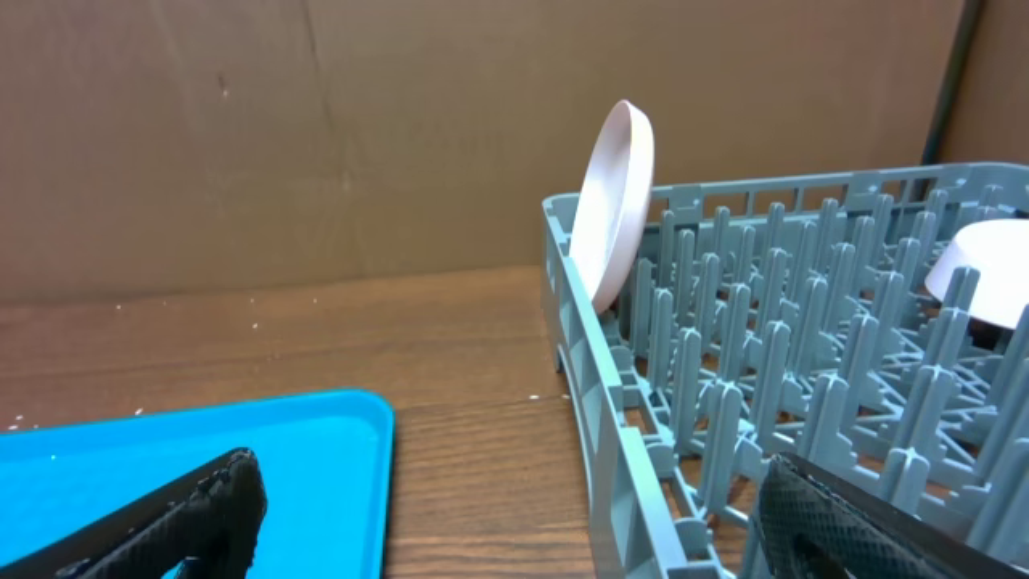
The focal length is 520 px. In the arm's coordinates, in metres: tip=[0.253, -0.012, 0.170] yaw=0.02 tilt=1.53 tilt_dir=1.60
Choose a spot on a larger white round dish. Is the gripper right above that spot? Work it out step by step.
Larger white round dish: pixel (598, 230)
Spot straight below the gripper: below the picture
Offset right in the picture ≈ 0.071 m
Offset up in the picture ≈ 0.384 m
Picture right, in the arm's axes = (cos(yaw), sin(yaw)) = (cos(0.02), sin(0.02)) = (1.000, 0.020)
Picture up, in the arm's axes = (-sin(yaw), cos(yaw)) = (-0.020, 1.000)
Move = offset right · picture right + offset up · picture up = 0.071 · (1.000, 0.020) + 0.384 · (-0.020, 1.000) = (0.063, 0.385) m
Goal = tip + move = (0.253, -0.012) + (0.063, 0.385) = (0.316, 0.373) m
Distance to move = √(0.063² + 0.385²) = 0.390 m
Lined up (within 0.02 m)? 0.390 ≥ 0.02, so no
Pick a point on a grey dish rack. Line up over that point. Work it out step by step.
Grey dish rack: pixel (812, 361)
Spot straight below the gripper: below the picture
Offset right in the picture ≈ 0.218 m
Offset up in the picture ≈ 0.265 m
Picture right, in the arm's axes = (cos(yaw), sin(yaw)) = (cos(0.02), sin(0.02)) = (1.000, 0.020)
Picture up, in the arm's axes = (-sin(yaw), cos(yaw)) = (-0.020, 1.000)
Move = offset right · picture right + offset up · picture up = 0.218 · (1.000, 0.020) + 0.265 · (-0.020, 1.000) = (0.213, 0.269) m
Goal = tip + move = (0.253, -0.012) + (0.213, 0.269) = (0.466, 0.257) m
Distance to move = √(0.213² + 0.269²) = 0.343 m
Lined up before the move (within 0.02 m)? 0.343 ≥ 0.02, so no
